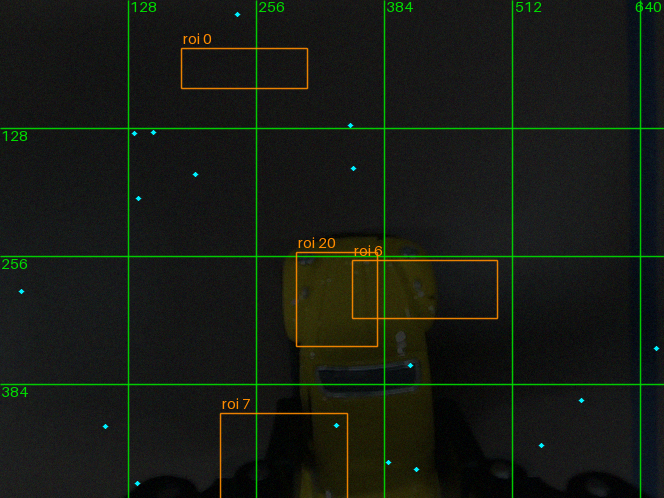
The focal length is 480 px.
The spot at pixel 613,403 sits 7 inches from the camera.
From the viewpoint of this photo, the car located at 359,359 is 5 inches away.
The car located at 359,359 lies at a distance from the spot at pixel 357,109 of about 3 inches.
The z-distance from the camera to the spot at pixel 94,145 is 6 inches.
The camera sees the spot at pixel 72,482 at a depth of 7 inches.
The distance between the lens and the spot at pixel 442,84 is 6 inches.
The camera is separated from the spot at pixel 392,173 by 7 inches.
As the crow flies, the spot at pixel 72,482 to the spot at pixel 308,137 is 6 inches.
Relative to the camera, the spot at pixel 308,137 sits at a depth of 6 inches.
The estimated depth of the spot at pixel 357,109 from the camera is 6 inches.
